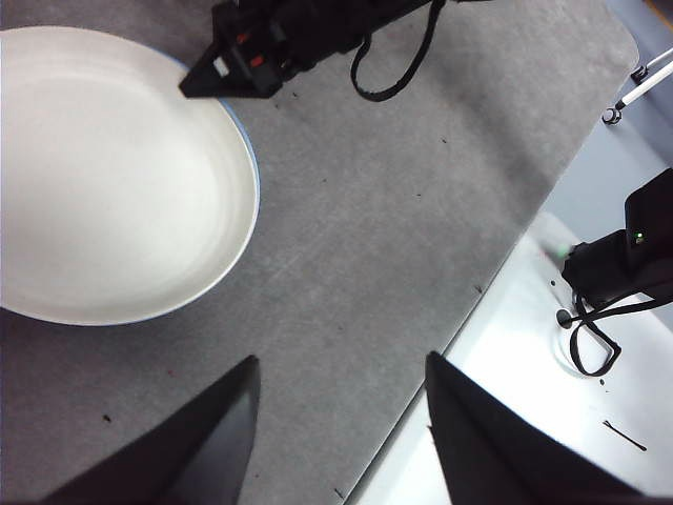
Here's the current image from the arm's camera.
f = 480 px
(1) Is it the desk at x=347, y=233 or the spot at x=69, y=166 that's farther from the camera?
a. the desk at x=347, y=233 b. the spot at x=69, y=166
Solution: a. the desk at x=347, y=233
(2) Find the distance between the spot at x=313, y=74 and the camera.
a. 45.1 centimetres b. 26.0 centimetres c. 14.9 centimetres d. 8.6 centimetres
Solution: a. 45.1 centimetres
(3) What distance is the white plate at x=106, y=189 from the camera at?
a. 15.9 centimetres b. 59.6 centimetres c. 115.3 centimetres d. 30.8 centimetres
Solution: d. 30.8 centimetres
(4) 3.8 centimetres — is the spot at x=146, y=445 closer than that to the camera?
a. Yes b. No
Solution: b. No
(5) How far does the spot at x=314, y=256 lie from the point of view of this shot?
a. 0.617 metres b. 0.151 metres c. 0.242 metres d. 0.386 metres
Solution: d. 0.386 metres
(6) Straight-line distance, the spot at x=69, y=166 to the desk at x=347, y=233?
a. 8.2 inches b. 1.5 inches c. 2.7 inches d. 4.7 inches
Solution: a. 8.2 inches
